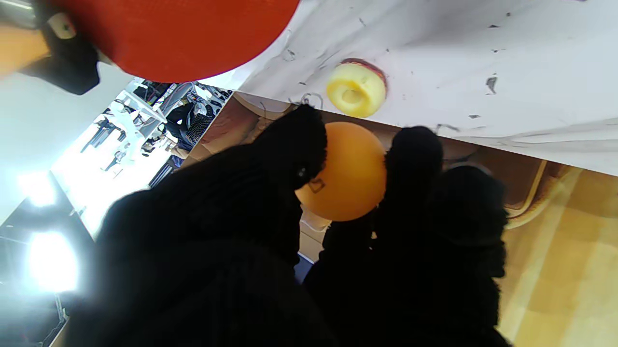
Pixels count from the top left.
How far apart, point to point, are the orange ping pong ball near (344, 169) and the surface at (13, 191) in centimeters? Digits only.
116.7

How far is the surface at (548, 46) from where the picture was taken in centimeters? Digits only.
21.3

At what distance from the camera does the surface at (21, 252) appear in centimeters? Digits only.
320.3

